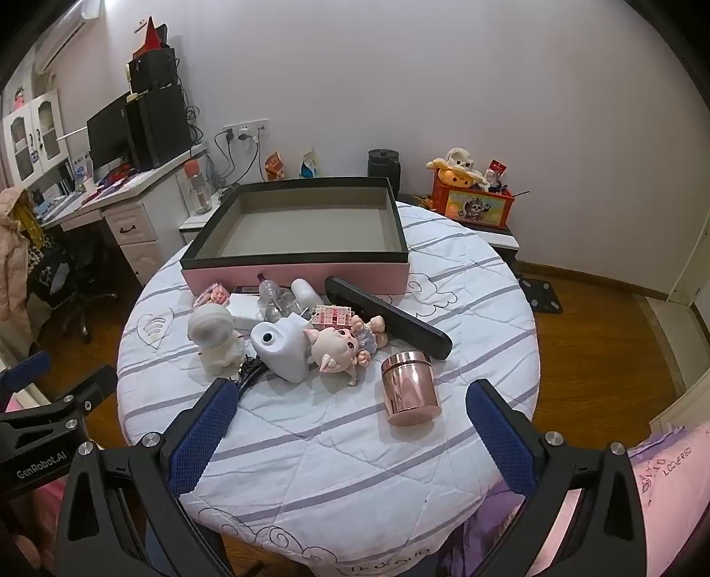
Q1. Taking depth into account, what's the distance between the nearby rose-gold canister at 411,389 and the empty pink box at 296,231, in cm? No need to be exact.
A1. about 31 cm

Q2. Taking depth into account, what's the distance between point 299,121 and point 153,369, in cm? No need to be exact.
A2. about 119 cm

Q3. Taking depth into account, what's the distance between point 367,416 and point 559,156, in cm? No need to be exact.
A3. about 147 cm

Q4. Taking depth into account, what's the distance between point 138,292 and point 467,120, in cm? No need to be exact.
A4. about 209 cm

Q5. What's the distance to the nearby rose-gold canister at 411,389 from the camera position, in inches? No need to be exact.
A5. about 8 in

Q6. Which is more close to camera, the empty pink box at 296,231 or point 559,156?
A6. the empty pink box at 296,231

